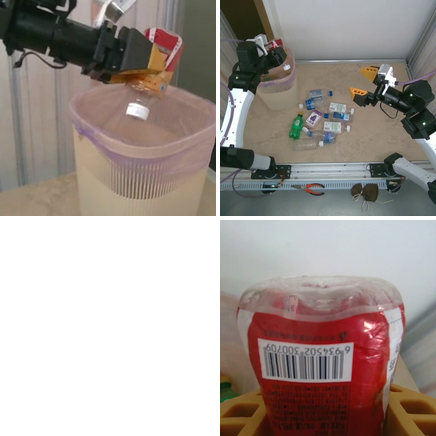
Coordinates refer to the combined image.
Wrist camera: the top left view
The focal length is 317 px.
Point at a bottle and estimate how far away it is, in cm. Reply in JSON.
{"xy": [138, 110], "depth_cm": 43.9}
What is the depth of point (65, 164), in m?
0.946
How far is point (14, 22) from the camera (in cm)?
38.3
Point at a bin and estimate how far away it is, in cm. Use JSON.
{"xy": [146, 209], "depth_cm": 51.8}
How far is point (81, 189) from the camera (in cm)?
62.7
